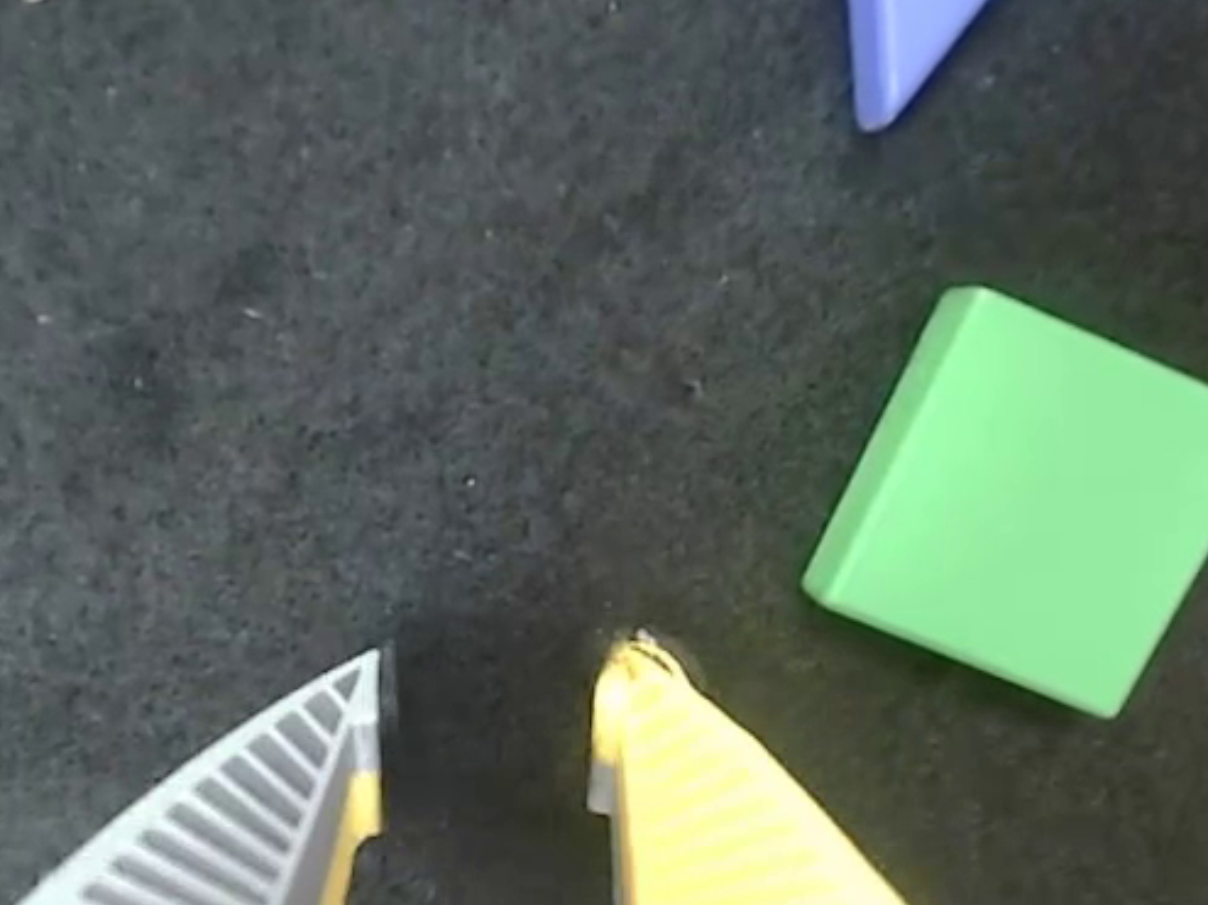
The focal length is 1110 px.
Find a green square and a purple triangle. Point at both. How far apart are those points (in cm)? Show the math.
Green square: pixel (1033, 495), depth ~ 12.6 cm
Purple triangle: pixel (923, 13), depth ~ 11.8 cm
Offset in the image plane ~ 5.3 cm
Depth offset = 12.6 - 11.8 = 0.8 cm
Straight-line distance = sqrt(offset in the image plane**2 + depth offset**2) = sqrt(5.3**2 + 0.8**2) = 5.4 cm
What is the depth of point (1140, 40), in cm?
12.3
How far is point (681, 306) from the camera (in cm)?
13.1
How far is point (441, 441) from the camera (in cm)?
13.6
